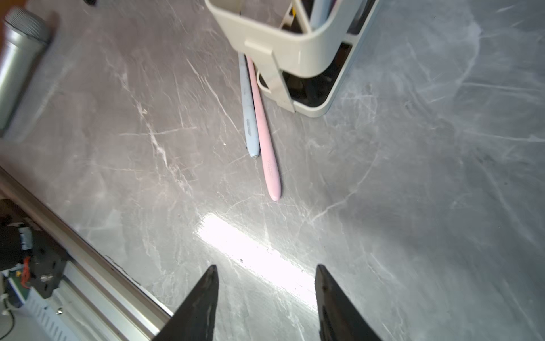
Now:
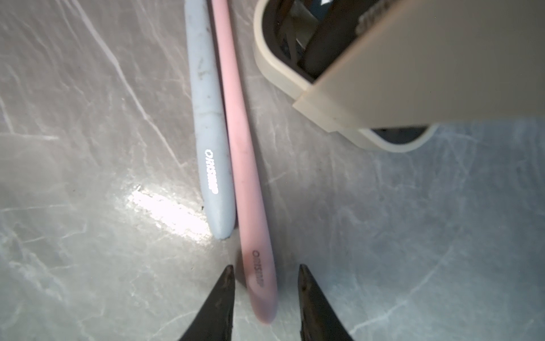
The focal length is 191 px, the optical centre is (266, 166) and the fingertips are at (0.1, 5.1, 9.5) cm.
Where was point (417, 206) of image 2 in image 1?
[349, 134]
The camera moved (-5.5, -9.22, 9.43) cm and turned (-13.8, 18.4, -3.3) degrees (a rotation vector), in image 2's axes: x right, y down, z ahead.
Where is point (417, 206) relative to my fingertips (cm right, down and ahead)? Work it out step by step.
Match in image 1: (349, 134)
Lens distortion: small
Corrected for the turn = (349, 134) rotated by (13.8, -18.4, 3.3) degrees = (289, 92)
Parallax in x = 289 − 417 = -128 px
Pixels from centre = 289 − 266 = 23 px
Depth = (focal length × move right − pixels from centre × move ahead) ÷ parallax = (191 × (-5.5) − 23 × 9.43) ÷ (-128) = (-1050.5 − 216.89) ÷ (-128) = -1267.39 ÷ (-128) = 9.9 cm
Right of the camera ≈ 7.8 cm
Down from the camera ≈ 1.9 cm
From the fingertips = (right, down, depth) − fingertips = (7.8, 1.9, 9.9) − (0.1, 5.1, 9.5) = (7.7, -3.2, 0.4) cm
Would closing now pinch that exact spot? no
